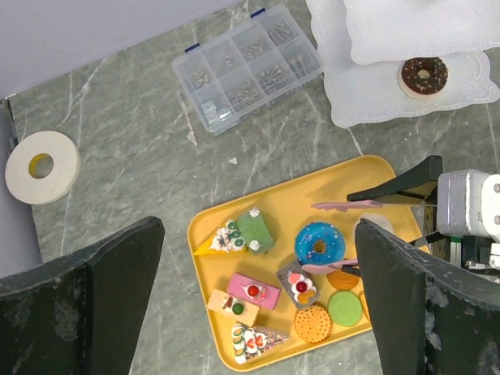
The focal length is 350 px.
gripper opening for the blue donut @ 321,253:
7 cm
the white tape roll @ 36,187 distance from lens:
54 cm
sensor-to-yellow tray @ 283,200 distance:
51 cm
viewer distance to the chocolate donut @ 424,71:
52 cm
